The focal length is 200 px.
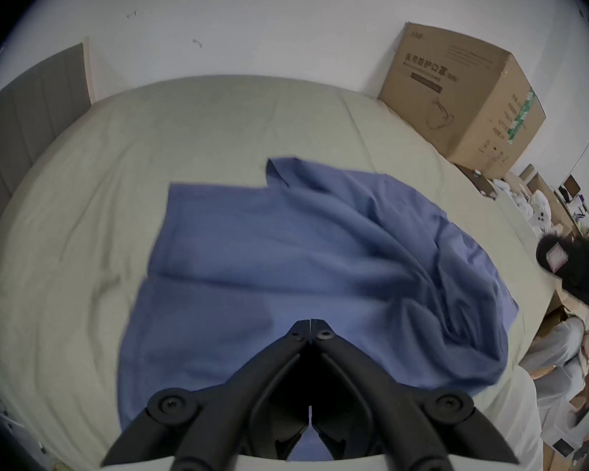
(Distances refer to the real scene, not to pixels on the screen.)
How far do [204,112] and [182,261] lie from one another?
0.40 metres

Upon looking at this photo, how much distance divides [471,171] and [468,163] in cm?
4.9

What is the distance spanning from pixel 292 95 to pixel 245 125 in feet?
1.00

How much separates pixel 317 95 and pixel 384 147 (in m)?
0.36

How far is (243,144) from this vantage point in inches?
13.19

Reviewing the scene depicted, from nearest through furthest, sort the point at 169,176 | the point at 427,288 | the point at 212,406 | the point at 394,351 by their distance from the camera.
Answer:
1. the point at 212,406
2. the point at 394,351
3. the point at 427,288
4. the point at 169,176

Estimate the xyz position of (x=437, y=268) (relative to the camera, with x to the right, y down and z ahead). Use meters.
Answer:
(0.184, 0.043, 0.217)

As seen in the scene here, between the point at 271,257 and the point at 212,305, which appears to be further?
the point at 271,257

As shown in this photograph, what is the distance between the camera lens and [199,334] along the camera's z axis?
0.15 metres

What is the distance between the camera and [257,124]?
15.39 inches

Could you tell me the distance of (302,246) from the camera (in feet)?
0.70

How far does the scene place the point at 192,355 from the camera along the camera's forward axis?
138 millimetres

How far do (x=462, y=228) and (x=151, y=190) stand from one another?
0.55 m

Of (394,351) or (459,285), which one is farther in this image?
(459,285)

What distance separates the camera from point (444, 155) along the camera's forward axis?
22.02 inches

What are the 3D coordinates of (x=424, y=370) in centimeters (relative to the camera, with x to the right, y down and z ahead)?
(12.7, 13.5, 14.4)

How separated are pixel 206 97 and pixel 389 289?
2.136 feet

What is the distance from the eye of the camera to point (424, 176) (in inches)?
15.77

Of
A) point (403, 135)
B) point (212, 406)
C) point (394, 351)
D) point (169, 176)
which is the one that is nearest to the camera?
point (212, 406)

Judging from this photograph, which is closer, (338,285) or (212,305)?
(212,305)

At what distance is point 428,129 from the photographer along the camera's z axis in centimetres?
60.9

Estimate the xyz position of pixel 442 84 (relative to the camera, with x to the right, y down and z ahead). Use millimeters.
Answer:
(546, -582, 486)

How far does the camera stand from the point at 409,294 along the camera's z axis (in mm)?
197
